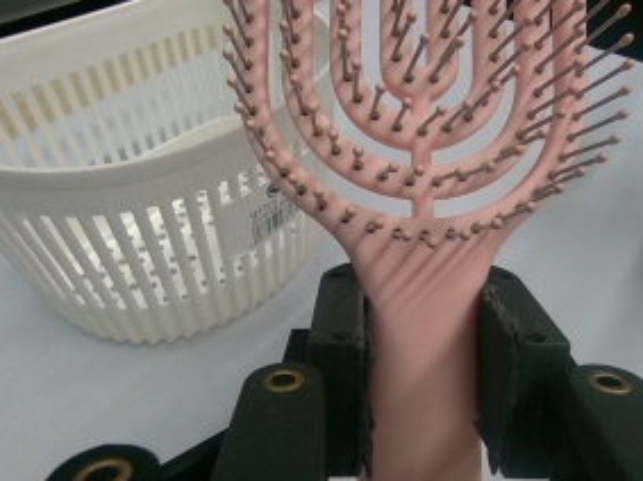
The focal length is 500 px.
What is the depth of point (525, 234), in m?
0.289
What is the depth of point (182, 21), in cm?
24.0
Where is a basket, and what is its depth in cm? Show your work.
Location: (69, 119)
Edges: (44, 29), (174, 339)
Size in pixels = √((174 − 44)² + (339 − 29)²) = 336 px
Real size ≈ 13.6 cm
Distance from the camera = focal length × real size ÷ size in pixels = 500 × 13.6 ÷ 336 = 20.2 cm
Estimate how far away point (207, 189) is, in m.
0.165
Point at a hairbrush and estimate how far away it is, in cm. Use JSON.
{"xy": [421, 252], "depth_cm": 8.1}
